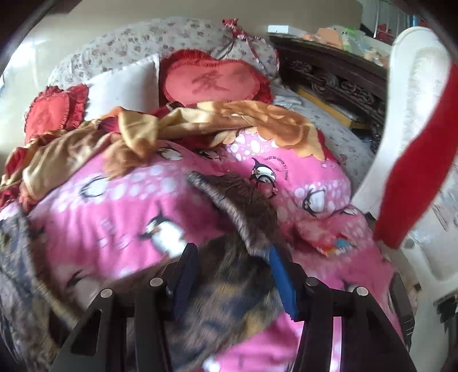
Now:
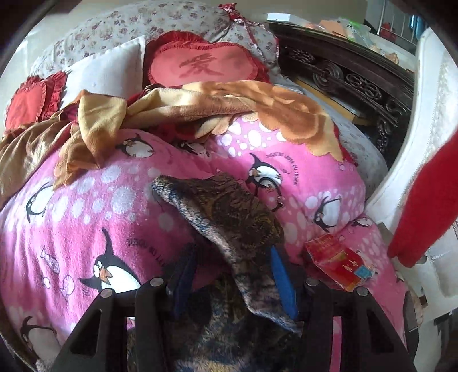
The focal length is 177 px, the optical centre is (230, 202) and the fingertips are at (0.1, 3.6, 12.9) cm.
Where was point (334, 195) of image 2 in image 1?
[318, 187]
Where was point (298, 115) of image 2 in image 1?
[287, 127]
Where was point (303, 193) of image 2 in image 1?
[292, 185]
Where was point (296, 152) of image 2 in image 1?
[286, 155]
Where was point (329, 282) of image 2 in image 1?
[316, 255]
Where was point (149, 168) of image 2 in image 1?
[182, 167]
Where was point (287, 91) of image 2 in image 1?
[279, 109]
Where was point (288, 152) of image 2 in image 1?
[280, 156]
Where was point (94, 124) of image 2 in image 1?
[136, 135]
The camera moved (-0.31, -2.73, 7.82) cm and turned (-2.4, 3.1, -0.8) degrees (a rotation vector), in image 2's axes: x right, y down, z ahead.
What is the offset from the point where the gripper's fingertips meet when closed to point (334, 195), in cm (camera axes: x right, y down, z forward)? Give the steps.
Match in image 1: (318, 187)
Lens distortion: too large to triangulate
Estimated depth ≈ 21.8 cm
Right of the camera ≈ 14.6 cm
Down from the camera ≈ -0.9 cm
From the fingertips = (right, down, depth) - fingertips = (14.6, -0.9, 21.8) - (0.1, 3.6, 12.9) = (14.5, -4.5, 8.9) cm
Would the fingertips close on that exact spot? no
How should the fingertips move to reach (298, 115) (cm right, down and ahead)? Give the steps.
Match in image 1: (287, 127)
Lens distortion: too large to triangulate
Estimated depth ≈ 19.8 cm
Right of the camera ≈ 8.9 cm
Down from the camera ≈ -11.4 cm
From the fingertips = (right, down, depth) - fingertips = (8.9, -11.4, 19.8) - (0.1, 3.6, 12.9) = (8.8, -15.0, 6.9) cm
Would the fingertips close on that exact spot? no
